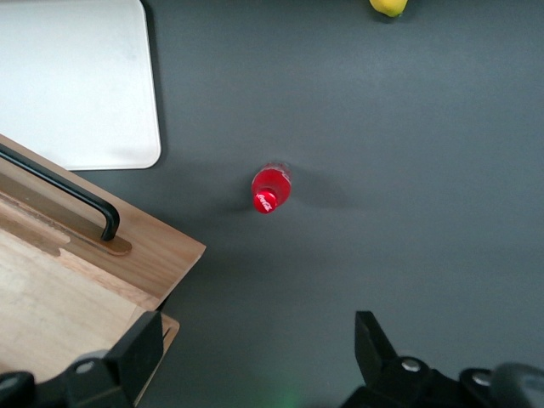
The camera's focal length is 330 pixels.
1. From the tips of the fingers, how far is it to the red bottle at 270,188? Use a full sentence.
The straight-line distance between the gripper tips and the red bottle at 270,188 is 9.8 inches.
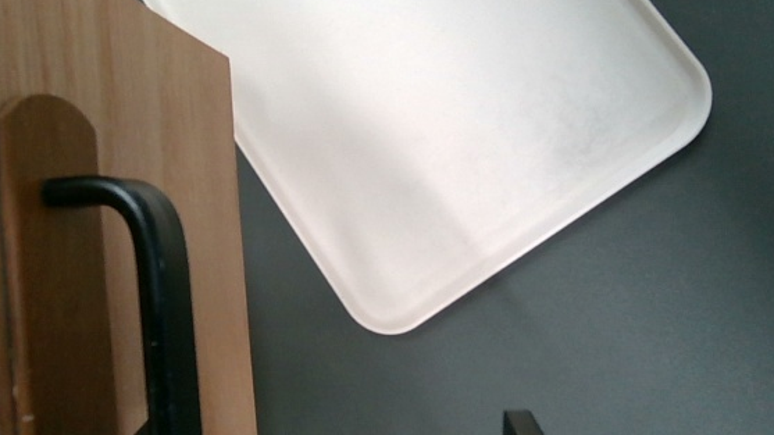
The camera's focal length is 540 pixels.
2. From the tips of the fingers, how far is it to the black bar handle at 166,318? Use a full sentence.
The straight-line distance between the gripper tips and the black bar handle at 166,318 is 2.4 inches.
